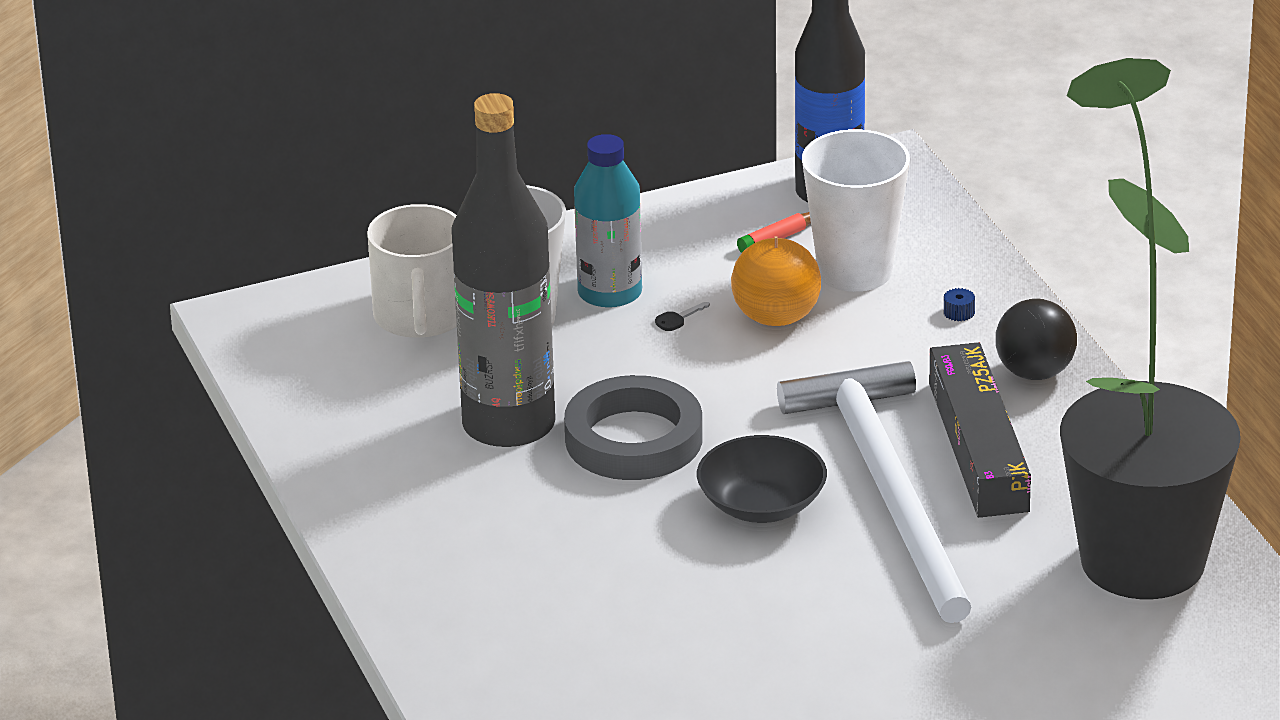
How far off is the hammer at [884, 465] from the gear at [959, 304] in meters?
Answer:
Approx. 0.25 meters.
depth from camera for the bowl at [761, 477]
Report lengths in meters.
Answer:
Approx. 3.53 meters.
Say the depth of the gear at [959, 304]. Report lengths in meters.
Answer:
Approx. 3.70 meters.
